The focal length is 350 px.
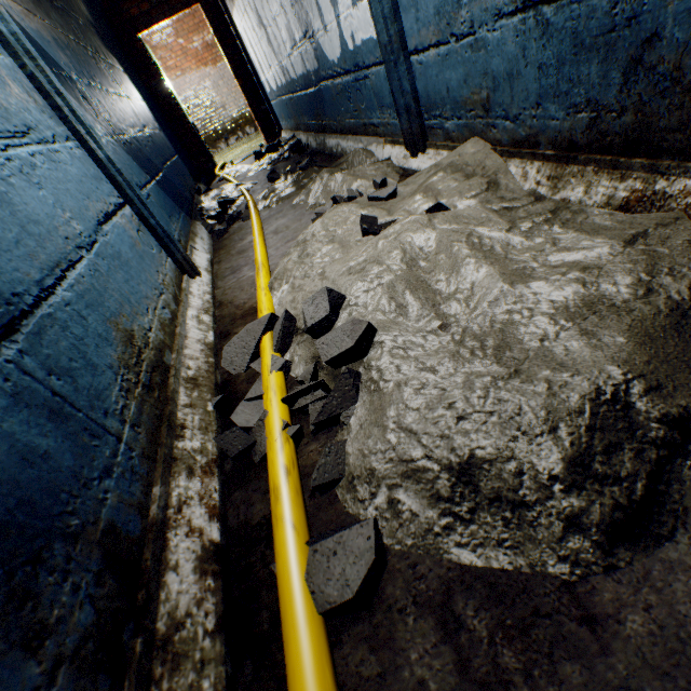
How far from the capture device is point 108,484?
0.74 meters

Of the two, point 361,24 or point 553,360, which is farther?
point 361,24

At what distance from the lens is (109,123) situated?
232 cm

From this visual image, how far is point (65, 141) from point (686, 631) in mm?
2337

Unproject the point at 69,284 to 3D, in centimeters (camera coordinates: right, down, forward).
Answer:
(-79, -17, 98)

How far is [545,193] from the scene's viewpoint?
140 centimetres

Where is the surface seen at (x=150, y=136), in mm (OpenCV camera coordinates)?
(-2017, -2162, 3576)

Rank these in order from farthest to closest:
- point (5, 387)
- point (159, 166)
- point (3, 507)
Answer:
point (159, 166) > point (5, 387) > point (3, 507)

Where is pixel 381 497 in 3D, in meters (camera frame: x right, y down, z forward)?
(0.08, 0.34, 0.77)

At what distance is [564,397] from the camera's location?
69cm

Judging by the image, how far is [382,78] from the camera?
2.23 meters

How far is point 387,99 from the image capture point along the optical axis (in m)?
2.32

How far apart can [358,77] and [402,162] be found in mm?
747

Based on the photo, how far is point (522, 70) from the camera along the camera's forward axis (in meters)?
1.31

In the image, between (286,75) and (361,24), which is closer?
(361,24)

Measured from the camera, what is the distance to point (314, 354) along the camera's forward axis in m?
1.24

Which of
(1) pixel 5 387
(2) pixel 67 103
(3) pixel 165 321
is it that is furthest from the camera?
(2) pixel 67 103

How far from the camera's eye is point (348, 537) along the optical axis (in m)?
0.73

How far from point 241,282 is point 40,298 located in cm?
130

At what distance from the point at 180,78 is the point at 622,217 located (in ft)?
39.3

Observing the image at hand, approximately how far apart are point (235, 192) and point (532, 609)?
14.8ft

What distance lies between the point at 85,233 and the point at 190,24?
37.2ft

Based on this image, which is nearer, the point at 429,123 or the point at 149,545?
the point at 149,545
